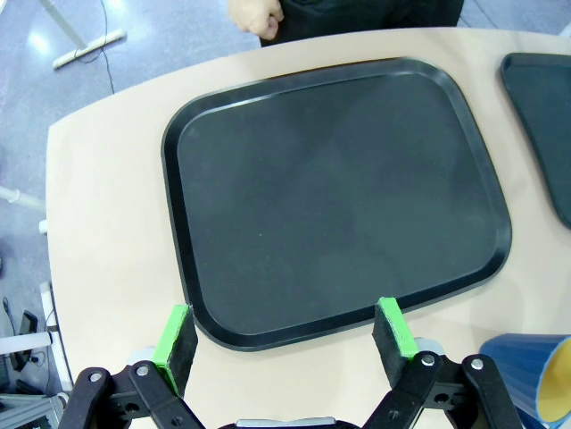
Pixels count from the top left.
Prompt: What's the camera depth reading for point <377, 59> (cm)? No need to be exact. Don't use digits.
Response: thirty-three centimetres

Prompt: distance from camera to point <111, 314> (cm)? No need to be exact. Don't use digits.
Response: thirty centimetres

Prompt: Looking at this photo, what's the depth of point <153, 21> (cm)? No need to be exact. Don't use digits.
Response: one hundred forty-seven centimetres

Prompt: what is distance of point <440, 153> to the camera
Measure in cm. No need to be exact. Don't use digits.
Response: thirty-two centimetres

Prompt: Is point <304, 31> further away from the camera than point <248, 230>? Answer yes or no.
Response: yes

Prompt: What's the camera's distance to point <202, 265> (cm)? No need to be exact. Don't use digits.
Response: thirty-one centimetres

